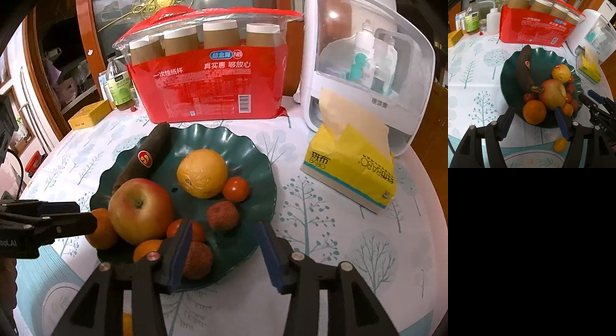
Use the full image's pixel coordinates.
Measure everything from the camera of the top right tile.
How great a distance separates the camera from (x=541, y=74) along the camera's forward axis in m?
0.228

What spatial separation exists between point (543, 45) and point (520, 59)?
18.0cm

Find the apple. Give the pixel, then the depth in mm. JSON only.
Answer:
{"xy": [552, 94], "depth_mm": 140}

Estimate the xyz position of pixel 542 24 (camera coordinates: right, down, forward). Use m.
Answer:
(0.035, -0.198, 0.206)

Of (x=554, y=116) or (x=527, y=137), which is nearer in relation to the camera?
(x=527, y=137)

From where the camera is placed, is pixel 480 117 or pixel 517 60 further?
pixel 517 60

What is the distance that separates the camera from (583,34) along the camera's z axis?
0.239 meters

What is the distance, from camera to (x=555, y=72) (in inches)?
7.94

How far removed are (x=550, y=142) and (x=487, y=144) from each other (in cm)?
16.3

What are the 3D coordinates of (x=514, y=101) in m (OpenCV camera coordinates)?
(-0.036, 0.035, 0.158)

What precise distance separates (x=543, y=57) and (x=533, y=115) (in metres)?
0.198

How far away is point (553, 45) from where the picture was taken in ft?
1.064

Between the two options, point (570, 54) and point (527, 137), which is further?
point (570, 54)

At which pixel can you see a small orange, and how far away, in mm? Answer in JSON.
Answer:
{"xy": [560, 144], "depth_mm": 128}

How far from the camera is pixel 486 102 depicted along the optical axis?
15.7cm

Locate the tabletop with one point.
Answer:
(463, 77)

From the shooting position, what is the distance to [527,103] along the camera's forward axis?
0.461ft

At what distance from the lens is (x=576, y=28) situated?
0.275 meters

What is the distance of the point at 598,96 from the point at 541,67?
7.52 inches

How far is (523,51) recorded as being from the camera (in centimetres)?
20.4
